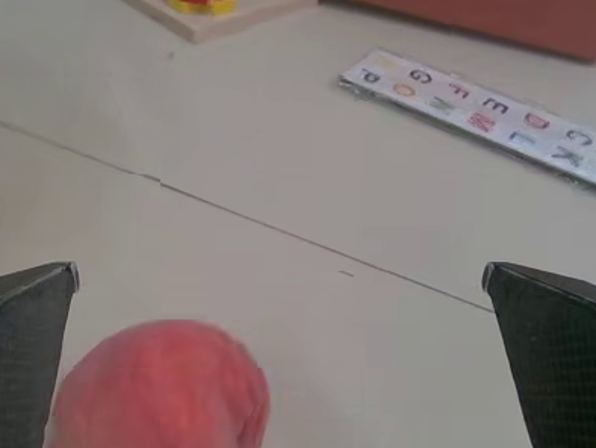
From the viewpoint of this photo, the spot at pixel (179,373) is 15.6 centimeters away.
The estimated distance from the spot at pixel (516,108) to the spot at pixel (17,308) is 37.8 centimeters.
Looking through the camera, the spot at pixel (516,108) is about 39.7 centimeters away.
The distance between the lens and the spot at pixel (504,273) is 10.1 centimeters.
The spot at pixel (480,167) lies at roughly 34.6 centimeters from the camera.
The range from the camera to the spot at pixel (17,308) is 7.4 centimeters.
Measured point to point, the spot at pixel (224,14) and the spot at pixel (179,373) are 33.2 centimeters apart.
Of the pair the spot at pixel (224,14) and the spot at pixel (273,273), the one farther out is the spot at pixel (224,14).
